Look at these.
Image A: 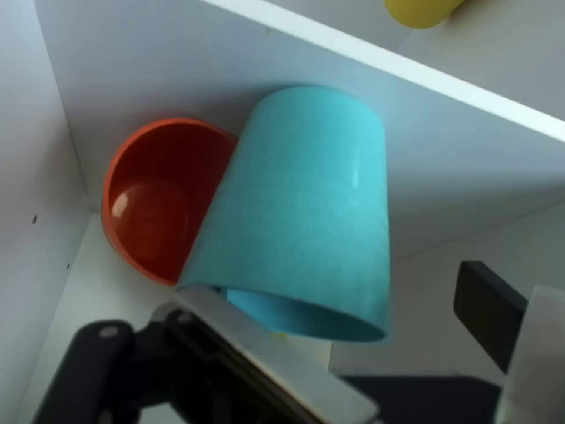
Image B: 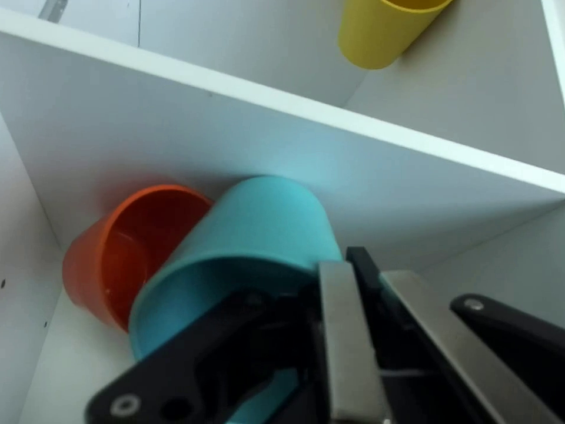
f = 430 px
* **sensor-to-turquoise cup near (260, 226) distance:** 14.8 cm
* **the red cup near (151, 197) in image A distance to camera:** 25.1 cm
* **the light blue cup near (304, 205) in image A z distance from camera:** 14.0 cm
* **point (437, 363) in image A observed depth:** 26.3 cm
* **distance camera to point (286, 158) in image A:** 15.0 cm
